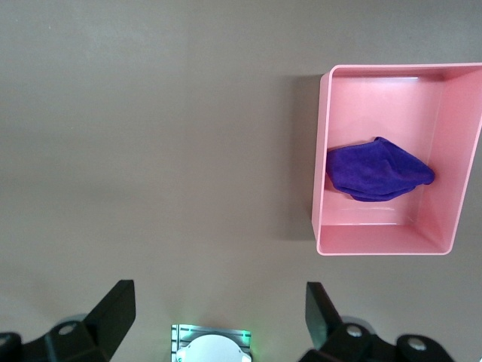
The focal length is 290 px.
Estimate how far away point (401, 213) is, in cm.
60.7
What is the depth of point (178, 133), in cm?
56.5
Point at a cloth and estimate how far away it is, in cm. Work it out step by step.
Pixel: (376, 179)
Opposite edges: (332, 182), (419, 159)
Size in the image = sqrt((419 - 332)^2 + (182 - 159)^2) = 90 px
True size: about 17.3 cm
Distance from the camera = focal length * true size / size in the image = 290 * 17.3 / 90 = 55.7 cm
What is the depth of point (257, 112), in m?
0.550
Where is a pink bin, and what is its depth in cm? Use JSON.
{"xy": [324, 151], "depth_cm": 47.9}
